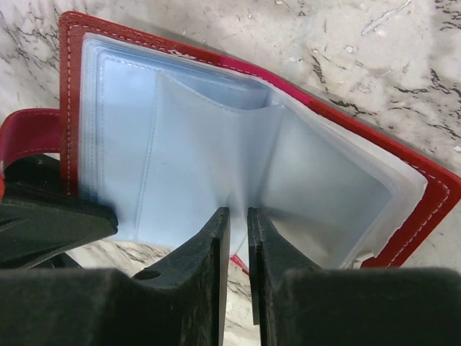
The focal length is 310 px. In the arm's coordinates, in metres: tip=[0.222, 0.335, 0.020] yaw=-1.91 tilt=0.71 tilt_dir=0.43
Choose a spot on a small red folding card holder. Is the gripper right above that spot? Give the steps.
Small red folding card holder: pixel (39, 130)
Where the gripper would land: (243, 211)
Offset right in the picture ≈ -0.067 m
Offset up in the picture ≈ 0.042 m
Picture right, in the arm's axes = (cos(yaw), sin(yaw)) = (cos(-1.91), sin(-1.91)) = (-0.333, -0.943)
Picture up, in the arm's axes = (-sin(yaw), cos(yaw)) = (0.943, -0.333)
Move = offset right · picture right + offset up · picture up = -0.067 · (-0.333, -0.943) + 0.042 · (0.943, -0.333) = (0.062, 0.049) m
Goal = tip + move = (0.222, 0.335) + (0.062, 0.049) = (0.284, 0.384) m
Length of the move = √(0.062² + 0.049²) = 0.079 m
Lined up (within 0.02 m)? 0.079 ≥ 0.02, so no
